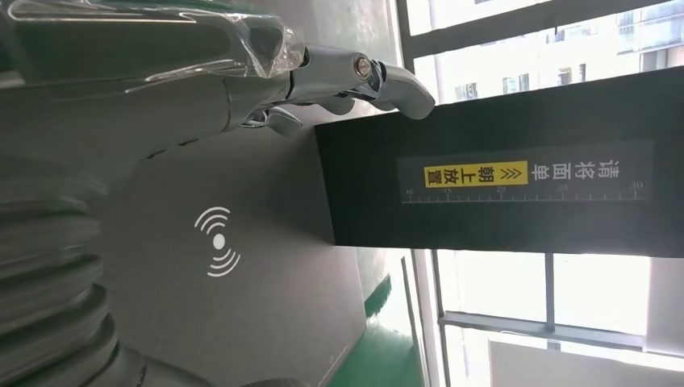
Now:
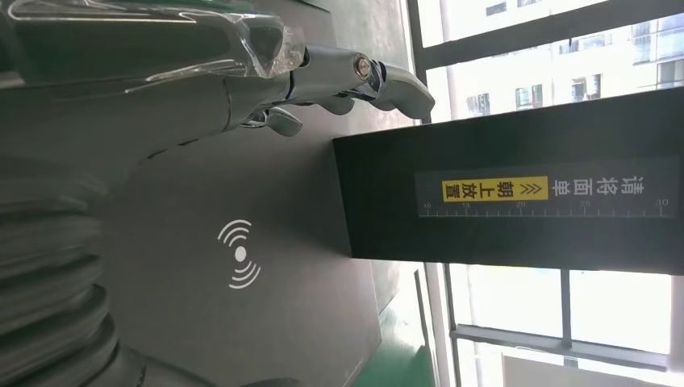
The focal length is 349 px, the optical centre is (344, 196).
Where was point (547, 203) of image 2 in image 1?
[526, 188]
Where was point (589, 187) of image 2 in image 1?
[567, 171]
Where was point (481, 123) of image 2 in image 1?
[467, 108]
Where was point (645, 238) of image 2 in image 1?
[620, 221]
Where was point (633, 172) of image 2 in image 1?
[611, 156]
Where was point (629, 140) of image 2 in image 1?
[606, 124]
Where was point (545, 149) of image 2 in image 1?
[525, 134]
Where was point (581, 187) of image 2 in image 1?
[560, 171]
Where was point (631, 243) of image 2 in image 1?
[607, 226]
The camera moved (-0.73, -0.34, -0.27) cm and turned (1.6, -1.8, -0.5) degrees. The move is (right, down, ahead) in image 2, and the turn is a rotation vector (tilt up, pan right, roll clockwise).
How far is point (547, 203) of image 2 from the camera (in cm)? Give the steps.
Same point in image 1: (526, 188)
Lens distortion: small
Without the rotation = (526, 188) rotated by (-1.6, 1.8, 0.5) degrees = (540, 199)
Shift in x = 540 - 547 = -7 px, too small to triangulate
Estimated depth ≈ 29.3 cm
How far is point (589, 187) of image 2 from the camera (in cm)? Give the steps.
Same point in image 1: (567, 171)
Lens distortion: small
Without the rotation = (567, 171) rotated by (-1.6, 1.8, 0.5) degrees = (583, 182)
Shift in x = 583 - 589 = -6 px, too small to triangulate
Estimated depth ≈ 27.5 cm
